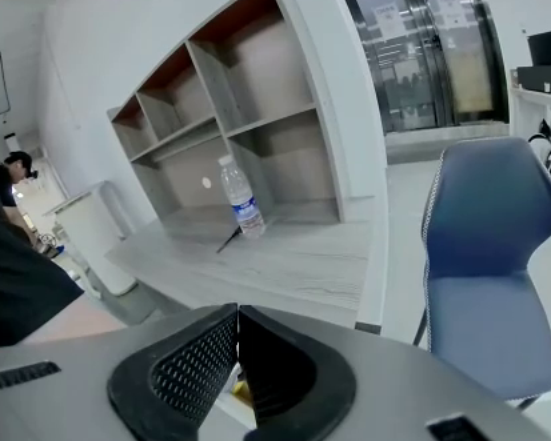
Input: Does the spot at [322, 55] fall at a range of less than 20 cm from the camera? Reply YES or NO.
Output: NO
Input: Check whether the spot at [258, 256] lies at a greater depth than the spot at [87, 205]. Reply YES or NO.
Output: NO
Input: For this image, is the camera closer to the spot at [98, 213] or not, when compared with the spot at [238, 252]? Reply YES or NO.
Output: NO
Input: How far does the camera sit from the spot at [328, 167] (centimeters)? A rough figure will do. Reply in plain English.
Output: The camera depth at the spot at [328, 167] is 55 cm.
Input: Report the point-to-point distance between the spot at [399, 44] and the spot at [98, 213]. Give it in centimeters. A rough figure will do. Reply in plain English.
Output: Going straight from the spot at [399, 44] to the spot at [98, 213] covers 356 cm.
